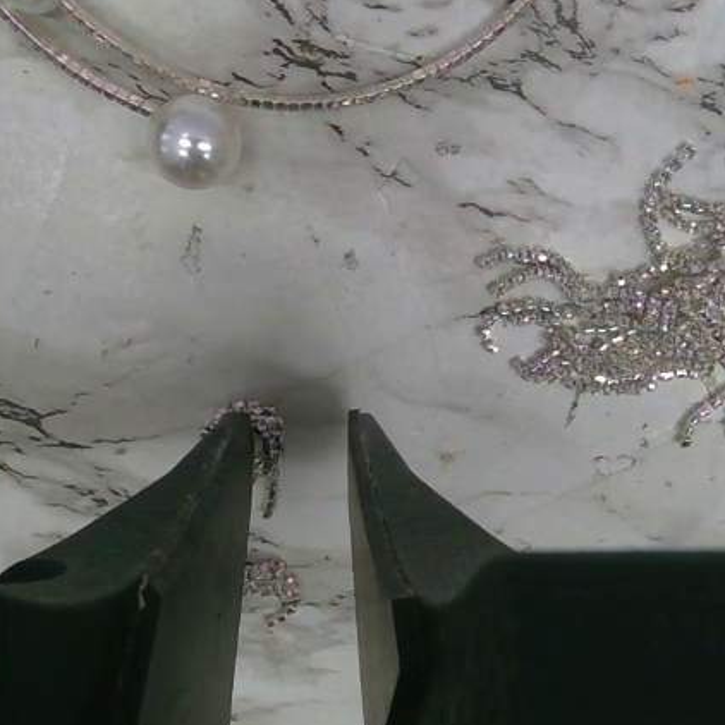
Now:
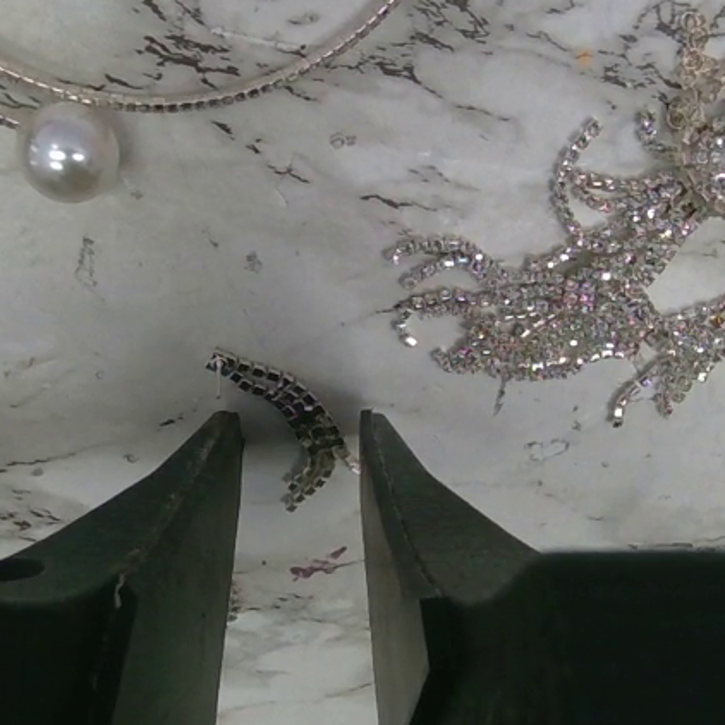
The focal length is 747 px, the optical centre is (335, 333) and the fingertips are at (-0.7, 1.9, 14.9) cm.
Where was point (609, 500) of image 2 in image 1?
[669, 521]
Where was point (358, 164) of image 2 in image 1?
[459, 172]
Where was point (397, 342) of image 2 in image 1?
[479, 348]
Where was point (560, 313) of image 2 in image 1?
[641, 330]
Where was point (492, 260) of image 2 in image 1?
[578, 273]
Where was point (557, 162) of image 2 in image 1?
[649, 182]
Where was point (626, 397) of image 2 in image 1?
[695, 418]
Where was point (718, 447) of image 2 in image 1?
out of view
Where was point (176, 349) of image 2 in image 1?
[266, 340]
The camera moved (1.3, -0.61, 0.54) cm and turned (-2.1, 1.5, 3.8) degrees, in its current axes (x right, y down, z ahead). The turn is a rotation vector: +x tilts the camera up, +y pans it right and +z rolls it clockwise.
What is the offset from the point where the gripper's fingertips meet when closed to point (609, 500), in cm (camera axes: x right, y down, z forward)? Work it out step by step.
Same point in image 1: (669, 521)
Lens distortion: small
Corrected for the turn = (669, 521) rotated by (2.1, -1.5, -3.8) degrees = (654, 469)
Parallax in x = 654 - 609 = 45 px
Pixels from centre = 654 - 335 = 319 px
Depth = (focal length · move right - pixels from centre · move ahead) / parallax = (747 · 1.3 - 319 · 0.54) / 45 = (971.1 - 172.26) / 45 = 798.84 / 45 = 17.8 cm
Right of the camera = (x - centre x) · depth / focal length = (609 - 335) · 17.8 / 747 = 6.5 cm
Down from the camera = (y - centre y) · depth / focal length = (500 - 333) · 17.8 / 747 = 4.0 cm
Offset = (right, down, depth) - fingertips = (6.5, 4.0, 17.8) - (-0.7, 1.9, 14.9) = (7.2, 2.1, 2.9) cm
Between the fingers? no
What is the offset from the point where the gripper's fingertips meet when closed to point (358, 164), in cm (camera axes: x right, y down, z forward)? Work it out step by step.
Same point in image 1: (459, 172)
Lens distortion: small
Corrected for the turn = (459, 172) rotated by (2.1, -1.5, -3.8) degrees = (428, 137)
Parallax in x = 428 - 358 = 70 px
Pixels from centre = 428 - 335 = 93 px
Depth = (focal length · move right - pixels from centre · move ahead) / parallax = (747 · 1.3 - 93 · 0.54) / 70 = (971.1 - 50.22) / 70 = 920.88 / 70 = 13.2 cm
Right of the camera = (x - centre x) · depth / focal length = (358 - 335) · 13.2 / 747 = 0.4 cm
Down from the camera = (y - centre y) · depth / focal length = (164 - 333) · 13.2 / 747 = -3.0 cm
Offset = (right, down, depth) - fingertips = (0.4, -3.0, 13.2) - (-0.7, 1.9, 14.9) = (1.1, -4.9, -1.7) cm
Between the fingers? no
